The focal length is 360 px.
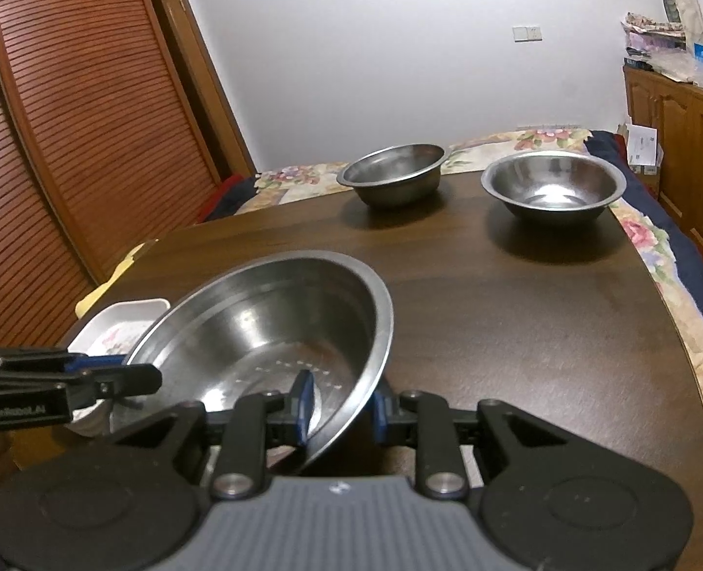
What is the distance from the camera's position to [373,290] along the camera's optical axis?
0.154 m

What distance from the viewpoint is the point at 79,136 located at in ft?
2.639

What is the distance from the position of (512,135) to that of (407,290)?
4.236 ft

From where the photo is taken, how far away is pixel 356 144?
2229mm

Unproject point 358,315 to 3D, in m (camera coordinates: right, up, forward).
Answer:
(0.003, -0.014, 0.171)

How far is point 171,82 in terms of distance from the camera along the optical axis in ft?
3.765

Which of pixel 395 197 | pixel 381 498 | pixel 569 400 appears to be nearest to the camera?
pixel 381 498

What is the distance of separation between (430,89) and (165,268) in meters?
1.956

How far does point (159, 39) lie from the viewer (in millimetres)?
1043

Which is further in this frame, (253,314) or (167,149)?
(167,149)

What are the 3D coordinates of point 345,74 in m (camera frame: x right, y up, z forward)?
(-0.032, 1.301, 1.942)

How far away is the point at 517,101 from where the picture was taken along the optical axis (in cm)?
175.9

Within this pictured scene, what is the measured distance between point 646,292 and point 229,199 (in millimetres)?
1424

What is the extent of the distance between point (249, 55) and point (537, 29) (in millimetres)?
1809

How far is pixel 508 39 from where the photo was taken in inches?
60.47

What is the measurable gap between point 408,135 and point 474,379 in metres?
2.174

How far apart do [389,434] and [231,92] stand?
8.728 feet

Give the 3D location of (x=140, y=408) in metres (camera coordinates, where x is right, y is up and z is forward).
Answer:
(-0.123, -0.070, 0.173)

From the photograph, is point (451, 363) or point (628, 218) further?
point (628, 218)

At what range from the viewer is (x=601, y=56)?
4.509ft

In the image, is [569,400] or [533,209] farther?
[533,209]

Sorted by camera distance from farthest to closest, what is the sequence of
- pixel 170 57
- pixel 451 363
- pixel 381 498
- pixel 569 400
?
1. pixel 170 57
2. pixel 451 363
3. pixel 569 400
4. pixel 381 498

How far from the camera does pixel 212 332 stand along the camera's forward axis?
205 mm
